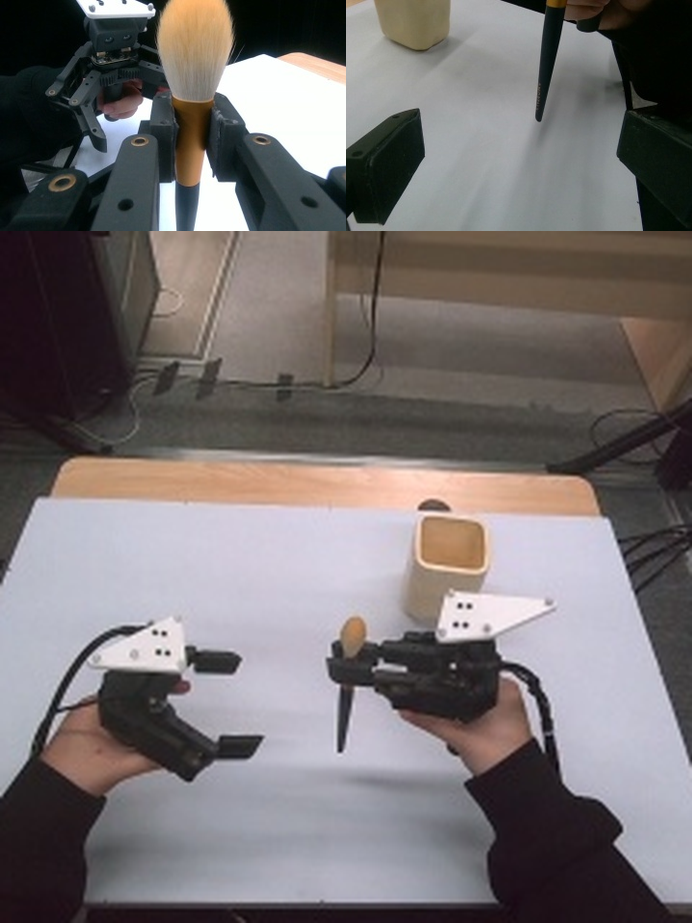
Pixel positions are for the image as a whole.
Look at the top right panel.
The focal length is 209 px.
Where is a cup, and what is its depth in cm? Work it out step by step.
Position in the image: (413, 22)
Edges: (380, 25), (449, 25)
Apparent span = 449 - 380 = 69 px
Actual span ~ 9.7 cm
Distance from the camera = focal length * actual span / apparent span = 209 * 9.7 / 69 = 29.4 cm
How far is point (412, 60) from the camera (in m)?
0.301
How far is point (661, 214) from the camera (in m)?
0.214
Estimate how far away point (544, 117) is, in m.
0.274
